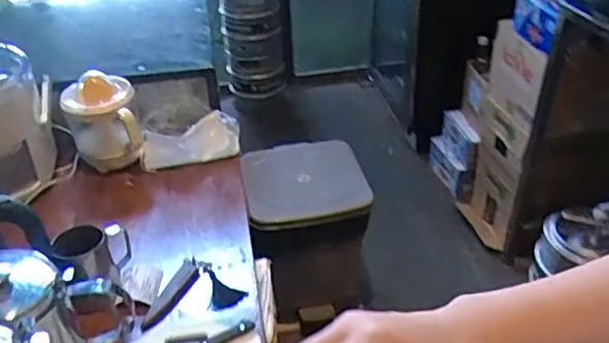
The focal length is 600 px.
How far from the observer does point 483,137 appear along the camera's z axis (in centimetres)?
216.5

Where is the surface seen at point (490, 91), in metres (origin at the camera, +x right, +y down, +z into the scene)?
(0.634, -0.272, 2.044)

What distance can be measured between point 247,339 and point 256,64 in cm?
219.8

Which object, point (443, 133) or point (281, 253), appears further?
point (443, 133)

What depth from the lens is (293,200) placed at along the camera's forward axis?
1.617 m

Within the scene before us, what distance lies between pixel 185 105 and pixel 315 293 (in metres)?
0.732

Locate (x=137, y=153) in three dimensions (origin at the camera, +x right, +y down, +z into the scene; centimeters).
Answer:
(-34.8, -3.8, 125.3)

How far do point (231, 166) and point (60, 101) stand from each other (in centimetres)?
38.0

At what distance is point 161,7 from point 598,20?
3.419ft

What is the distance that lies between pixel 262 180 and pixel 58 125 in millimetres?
555

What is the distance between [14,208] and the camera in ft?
2.727

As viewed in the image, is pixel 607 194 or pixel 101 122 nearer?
pixel 101 122

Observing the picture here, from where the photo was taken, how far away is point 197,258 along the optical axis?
1029mm

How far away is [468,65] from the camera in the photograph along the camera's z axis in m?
2.185

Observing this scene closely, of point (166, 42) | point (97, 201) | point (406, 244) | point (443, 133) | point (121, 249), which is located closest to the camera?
point (121, 249)

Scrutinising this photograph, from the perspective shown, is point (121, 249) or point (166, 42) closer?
point (121, 249)

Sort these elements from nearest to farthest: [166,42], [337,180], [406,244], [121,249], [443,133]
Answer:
[121,249] < [166,42] < [337,180] < [406,244] < [443,133]

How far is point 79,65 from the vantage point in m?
1.422

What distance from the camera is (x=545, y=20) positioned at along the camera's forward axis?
5.474 feet

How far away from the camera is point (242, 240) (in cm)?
105.9

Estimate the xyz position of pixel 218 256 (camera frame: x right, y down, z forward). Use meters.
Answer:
(-0.148, 0.146, 1.029)

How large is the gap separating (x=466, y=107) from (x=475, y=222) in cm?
45.1

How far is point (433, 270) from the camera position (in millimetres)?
2039
